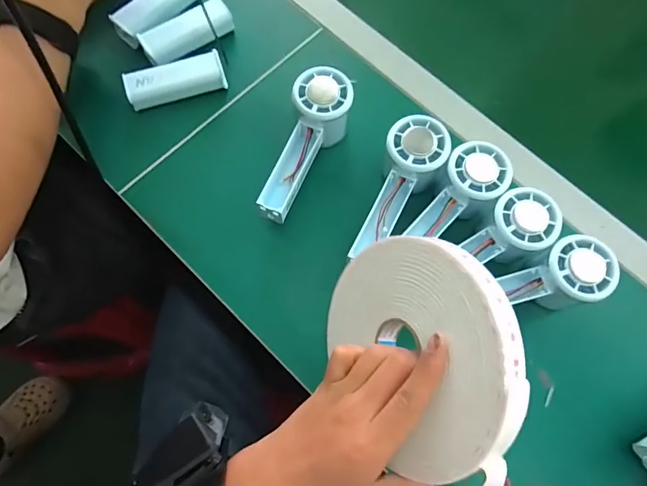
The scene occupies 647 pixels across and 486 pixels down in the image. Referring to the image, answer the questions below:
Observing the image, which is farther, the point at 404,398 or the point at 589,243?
the point at 589,243

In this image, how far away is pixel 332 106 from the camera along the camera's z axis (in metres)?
0.393

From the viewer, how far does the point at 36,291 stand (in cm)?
51.7

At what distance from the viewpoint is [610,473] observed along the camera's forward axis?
350 millimetres

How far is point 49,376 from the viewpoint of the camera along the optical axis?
999 millimetres

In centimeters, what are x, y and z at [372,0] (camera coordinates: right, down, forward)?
(14.3, -69.5, 121.0)

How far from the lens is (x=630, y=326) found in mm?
395

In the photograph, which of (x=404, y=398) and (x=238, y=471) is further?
(x=238, y=471)

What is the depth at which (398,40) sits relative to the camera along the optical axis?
1.250 meters

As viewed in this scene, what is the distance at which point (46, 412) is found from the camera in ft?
3.276

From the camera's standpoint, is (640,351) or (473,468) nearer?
(473,468)

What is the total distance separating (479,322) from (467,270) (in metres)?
0.030

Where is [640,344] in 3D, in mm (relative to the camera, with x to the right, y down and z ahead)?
(299, 96, 389)

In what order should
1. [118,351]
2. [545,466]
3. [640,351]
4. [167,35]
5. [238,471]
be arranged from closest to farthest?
[238,471], [545,466], [640,351], [167,35], [118,351]

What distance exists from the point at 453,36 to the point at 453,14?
0.180 feet

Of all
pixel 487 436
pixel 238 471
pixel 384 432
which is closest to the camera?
pixel 487 436

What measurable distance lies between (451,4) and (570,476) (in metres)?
1.157

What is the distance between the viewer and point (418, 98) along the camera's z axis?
468 millimetres

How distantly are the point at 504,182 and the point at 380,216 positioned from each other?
114mm

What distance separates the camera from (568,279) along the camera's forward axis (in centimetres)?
34.8

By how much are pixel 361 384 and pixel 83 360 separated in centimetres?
102.5

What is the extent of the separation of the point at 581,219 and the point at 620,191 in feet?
2.154

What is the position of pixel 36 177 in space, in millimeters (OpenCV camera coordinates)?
(-267, -61, 389)
